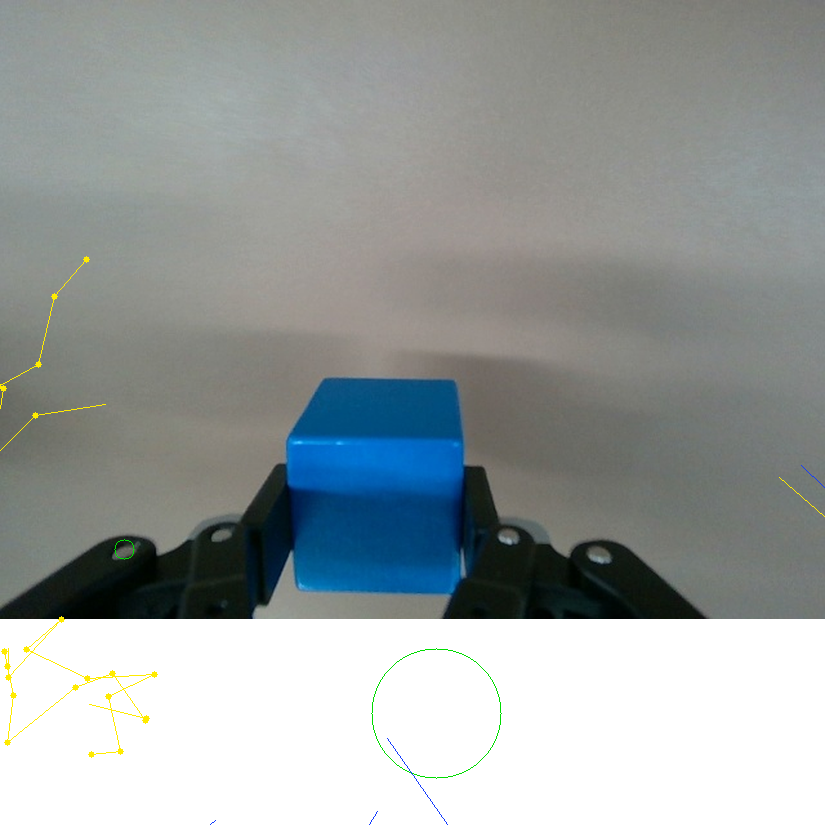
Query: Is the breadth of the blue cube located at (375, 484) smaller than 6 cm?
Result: Yes
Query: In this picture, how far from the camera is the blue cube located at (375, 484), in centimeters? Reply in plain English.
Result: 13.2 cm or so.
